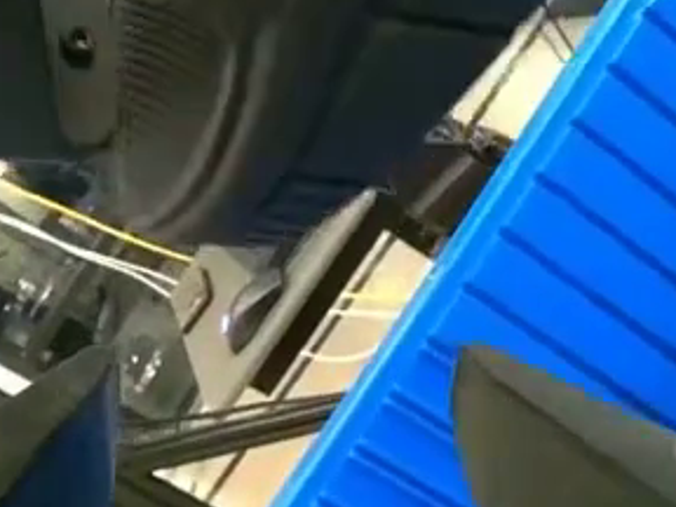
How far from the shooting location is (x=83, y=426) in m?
0.081

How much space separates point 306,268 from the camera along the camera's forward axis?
993mm

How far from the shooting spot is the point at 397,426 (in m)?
0.388

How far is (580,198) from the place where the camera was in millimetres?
397

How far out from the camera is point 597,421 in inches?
3.34

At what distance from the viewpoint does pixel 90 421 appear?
0.271 feet

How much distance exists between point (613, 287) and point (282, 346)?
61.0cm

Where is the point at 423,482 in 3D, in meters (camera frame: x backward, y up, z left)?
(-0.395, -0.115, -0.041)

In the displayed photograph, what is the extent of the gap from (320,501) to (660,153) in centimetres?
24.3

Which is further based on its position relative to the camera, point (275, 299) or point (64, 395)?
point (275, 299)

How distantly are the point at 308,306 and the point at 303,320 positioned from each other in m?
0.019

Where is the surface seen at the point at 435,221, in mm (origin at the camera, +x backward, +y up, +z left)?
(-629, 25, -75)

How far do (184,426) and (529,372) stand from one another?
533 mm

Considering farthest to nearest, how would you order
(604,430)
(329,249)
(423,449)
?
(329,249)
(423,449)
(604,430)

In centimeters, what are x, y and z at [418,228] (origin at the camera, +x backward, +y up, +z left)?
(-63.7, 2.0, -6.3)

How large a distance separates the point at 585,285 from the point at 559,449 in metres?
0.338

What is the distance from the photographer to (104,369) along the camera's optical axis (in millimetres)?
93

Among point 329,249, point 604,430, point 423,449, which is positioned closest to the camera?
point 604,430

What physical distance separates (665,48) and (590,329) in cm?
14.4

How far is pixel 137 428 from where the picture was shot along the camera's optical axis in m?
0.585

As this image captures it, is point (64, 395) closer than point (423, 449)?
Yes

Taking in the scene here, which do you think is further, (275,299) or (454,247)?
(275,299)

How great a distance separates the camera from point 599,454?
0.250ft
